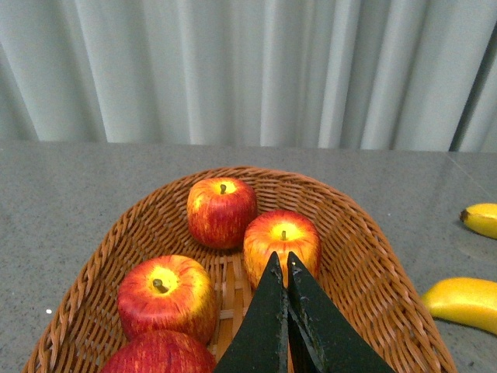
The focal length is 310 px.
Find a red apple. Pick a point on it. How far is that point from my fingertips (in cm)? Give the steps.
Where the fingertips would meet: at (275, 256), depth ≈ 10.2 cm
Red apple: at (280, 231), depth ≈ 26.0 cm
Ahead = object depth - fingertip depth = 26.0 - 10.2 = 15.8 cm
Right of the fingertips ≈ 1.8 cm
Down from the fingertips ≈ 1.2 cm
Distance = √(ahead² + right² + down²) = √(15.8² + 1.8² + 1.2²) = 15.9 cm
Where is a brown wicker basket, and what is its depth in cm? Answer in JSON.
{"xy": [363, 277], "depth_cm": 25.2}
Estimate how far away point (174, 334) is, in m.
0.17
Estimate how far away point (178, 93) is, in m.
0.56
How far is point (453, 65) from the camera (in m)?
0.50
